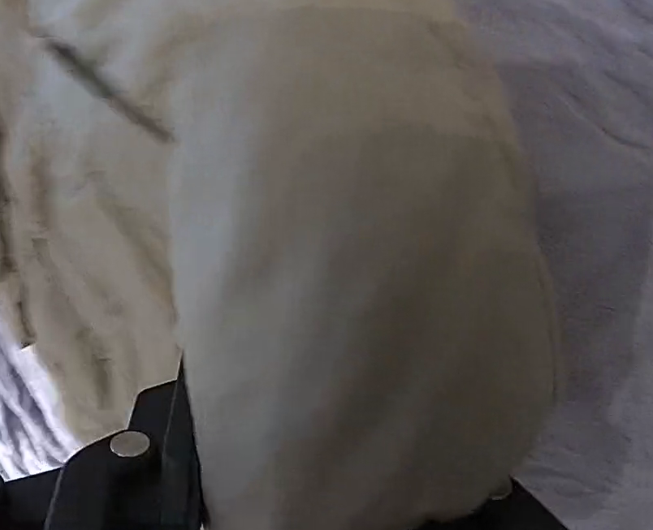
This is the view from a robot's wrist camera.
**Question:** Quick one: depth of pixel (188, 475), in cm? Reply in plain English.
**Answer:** Pixel (188, 475) is at a depth of 7.5 centimeters.

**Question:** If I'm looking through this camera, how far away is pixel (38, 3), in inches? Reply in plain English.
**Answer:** Relative to the camera, pixel (38, 3) sits at a depth of 6.3 inches.

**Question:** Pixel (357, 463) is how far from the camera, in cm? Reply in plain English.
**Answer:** Pixel (357, 463) lies at roughly 6.8 centimeters from the camera.

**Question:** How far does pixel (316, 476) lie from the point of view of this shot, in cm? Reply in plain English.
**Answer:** Pixel (316, 476) appears at a camera distance of 6.8 centimeters.

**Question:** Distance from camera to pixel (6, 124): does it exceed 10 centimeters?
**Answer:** Yes

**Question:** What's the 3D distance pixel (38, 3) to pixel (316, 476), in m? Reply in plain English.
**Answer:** A straight line from pixel (38, 3) to pixel (316, 476) would be 0.199 meters long.

